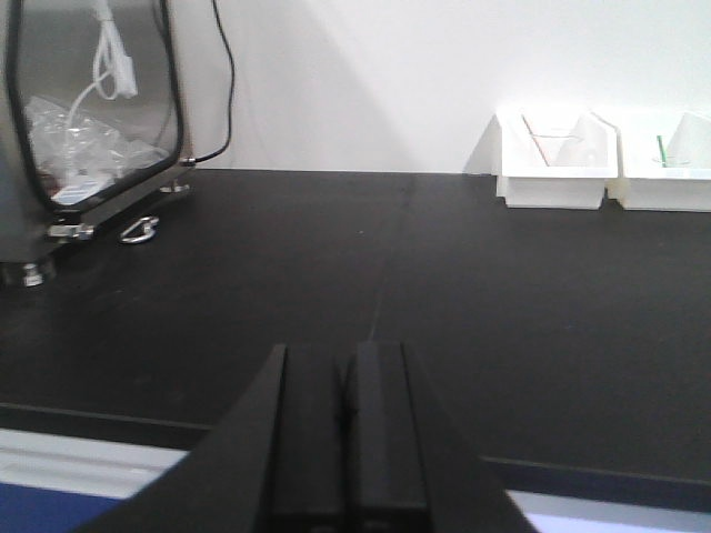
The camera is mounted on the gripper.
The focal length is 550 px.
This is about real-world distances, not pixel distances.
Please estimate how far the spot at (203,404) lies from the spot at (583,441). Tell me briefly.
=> approx 268 mm
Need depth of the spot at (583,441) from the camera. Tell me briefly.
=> Approximately 364 mm.
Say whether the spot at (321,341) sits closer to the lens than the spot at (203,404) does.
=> no
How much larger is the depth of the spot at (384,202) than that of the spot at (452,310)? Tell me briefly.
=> Around 340 mm, I think.
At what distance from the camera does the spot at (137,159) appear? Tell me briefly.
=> 860 mm.
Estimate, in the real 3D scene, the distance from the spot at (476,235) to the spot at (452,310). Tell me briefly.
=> roughly 214 mm
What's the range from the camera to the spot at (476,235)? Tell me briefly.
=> About 725 mm from the camera.
